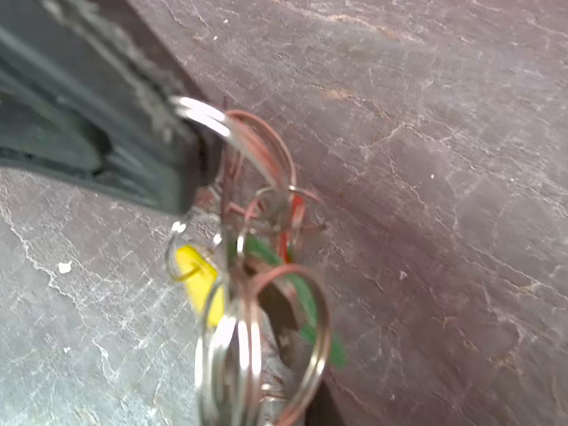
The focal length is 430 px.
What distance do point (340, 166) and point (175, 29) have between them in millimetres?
240

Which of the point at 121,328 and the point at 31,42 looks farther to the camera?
the point at 121,328

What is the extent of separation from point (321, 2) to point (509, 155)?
0.248 m

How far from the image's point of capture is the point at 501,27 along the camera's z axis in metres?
0.405

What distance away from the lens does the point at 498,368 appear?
0.240 metres

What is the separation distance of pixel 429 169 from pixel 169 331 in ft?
0.677

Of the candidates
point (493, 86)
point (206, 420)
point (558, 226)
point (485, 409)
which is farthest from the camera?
point (493, 86)

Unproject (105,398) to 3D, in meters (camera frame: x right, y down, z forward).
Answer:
(-0.097, 0.092, 0.237)

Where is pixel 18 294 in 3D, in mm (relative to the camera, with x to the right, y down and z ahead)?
(-170, 48, 271)

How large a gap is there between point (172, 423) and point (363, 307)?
0.391 feet

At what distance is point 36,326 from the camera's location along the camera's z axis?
0.854 ft

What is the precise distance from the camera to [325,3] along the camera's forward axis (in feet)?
1.447

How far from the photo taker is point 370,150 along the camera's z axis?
327 millimetres

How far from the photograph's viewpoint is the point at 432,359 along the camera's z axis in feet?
0.798

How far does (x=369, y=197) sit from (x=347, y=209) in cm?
1.9

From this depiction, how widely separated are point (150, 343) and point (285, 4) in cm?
34.8

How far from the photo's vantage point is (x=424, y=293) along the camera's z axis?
264 millimetres

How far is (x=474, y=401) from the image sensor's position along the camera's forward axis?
0.232 metres

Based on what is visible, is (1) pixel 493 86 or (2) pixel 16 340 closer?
(2) pixel 16 340

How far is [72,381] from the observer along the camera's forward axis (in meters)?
0.242

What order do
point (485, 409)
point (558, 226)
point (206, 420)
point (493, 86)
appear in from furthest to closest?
point (493, 86) → point (558, 226) → point (485, 409) → point (206, 420)

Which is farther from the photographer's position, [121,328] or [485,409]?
[121,328]

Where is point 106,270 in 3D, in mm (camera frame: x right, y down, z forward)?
(-116, 34, 278)
